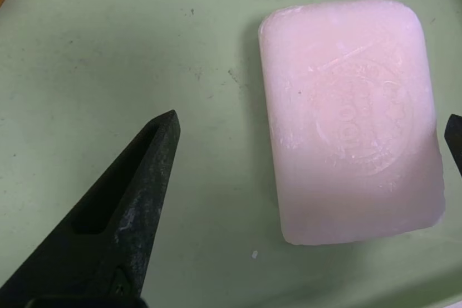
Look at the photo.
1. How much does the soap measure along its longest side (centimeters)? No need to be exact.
8 cm.
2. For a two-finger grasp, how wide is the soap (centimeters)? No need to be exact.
6 cm.
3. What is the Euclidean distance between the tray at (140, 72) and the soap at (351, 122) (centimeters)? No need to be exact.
9 cm.
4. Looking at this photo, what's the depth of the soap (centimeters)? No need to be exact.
13 cm.
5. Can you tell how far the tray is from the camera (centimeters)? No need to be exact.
15 cm.
